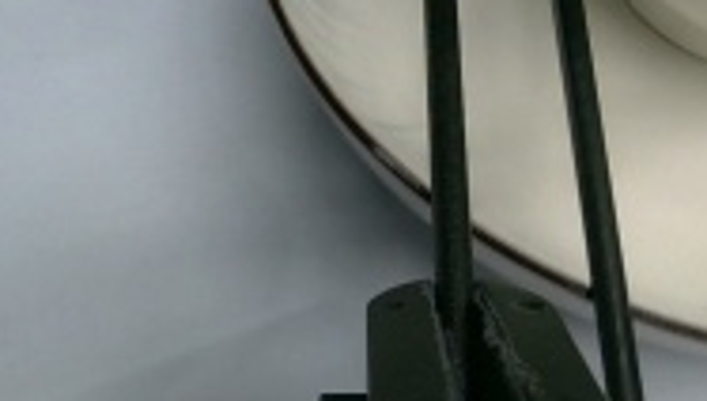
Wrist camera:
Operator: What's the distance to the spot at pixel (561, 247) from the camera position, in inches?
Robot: Around 6.0 in
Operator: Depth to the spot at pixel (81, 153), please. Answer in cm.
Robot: Around 16.0 cm
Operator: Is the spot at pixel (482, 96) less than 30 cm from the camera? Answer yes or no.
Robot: Yes
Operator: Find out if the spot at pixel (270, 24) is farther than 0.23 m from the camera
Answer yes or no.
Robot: No
